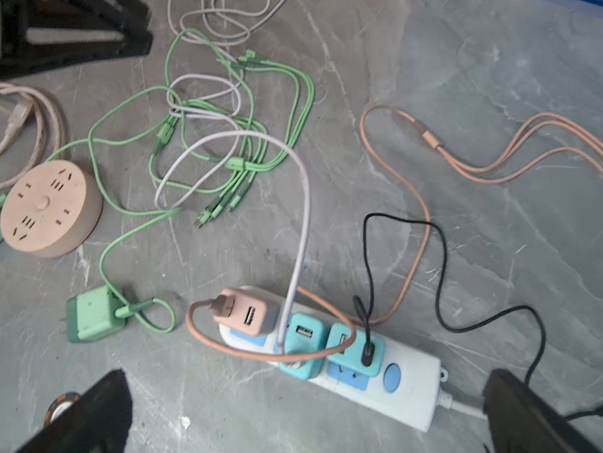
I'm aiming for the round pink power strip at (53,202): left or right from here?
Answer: Left.
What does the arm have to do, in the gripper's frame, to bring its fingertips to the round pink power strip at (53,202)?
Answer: Left by 281 millimeters, down by 104 millimeters, forward by 280 millimeters.
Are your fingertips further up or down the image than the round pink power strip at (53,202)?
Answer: Down.
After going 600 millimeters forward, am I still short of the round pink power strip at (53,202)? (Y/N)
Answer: N.
